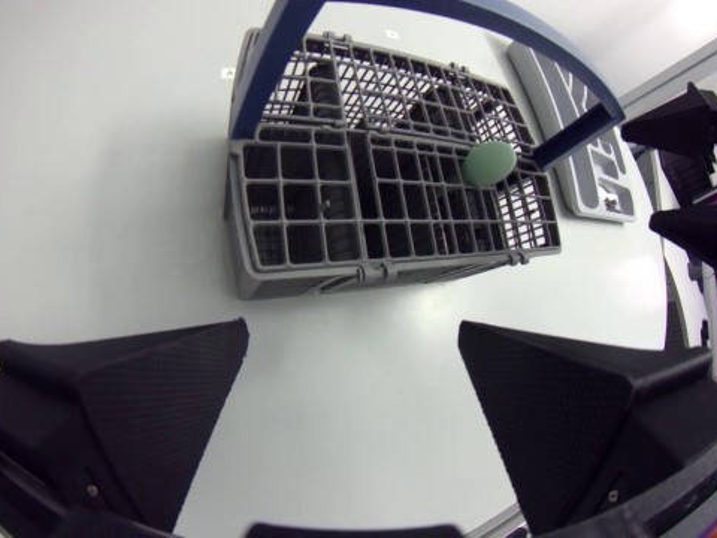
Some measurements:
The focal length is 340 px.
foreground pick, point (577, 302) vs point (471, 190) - Point (471, 190)
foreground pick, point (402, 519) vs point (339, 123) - Point (339, 123)
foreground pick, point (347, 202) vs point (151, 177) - Point (347, 202)
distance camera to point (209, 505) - 0.196 meters
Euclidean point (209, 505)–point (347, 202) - 0.245 meters
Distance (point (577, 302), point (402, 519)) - 0.359 meters
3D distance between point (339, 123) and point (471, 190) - 0.093 meters
